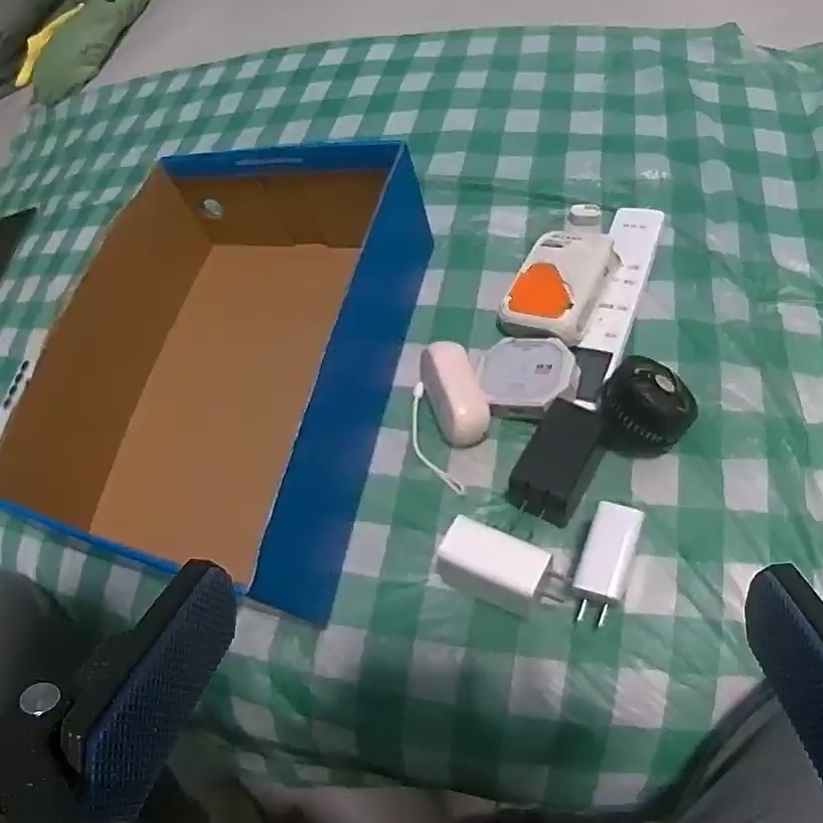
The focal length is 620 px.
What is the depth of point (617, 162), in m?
0.50
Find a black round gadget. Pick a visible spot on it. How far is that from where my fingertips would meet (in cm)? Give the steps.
Where the fingertips would meet: at (495, 567), depth ~ 12.9 cm
Black round gadget: at (646, 404), depth ~ 35.7 cm
Forward = object depth - fingertip depth = 35.7 - 12.9 = 22.8 cm
Right of the fingertips ~ 9.0 cm
Down from the fingertips ~ -3.1 cm
Distance = sqrt(forward**2 + right**2 + down**2) = sqrt(22.8**2 + 9.0**2 + (-3.1)**2) = 24.7 cm
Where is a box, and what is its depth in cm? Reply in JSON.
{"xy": [204, 395], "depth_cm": 45.2}
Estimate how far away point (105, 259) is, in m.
0.40
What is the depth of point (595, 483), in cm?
38.3
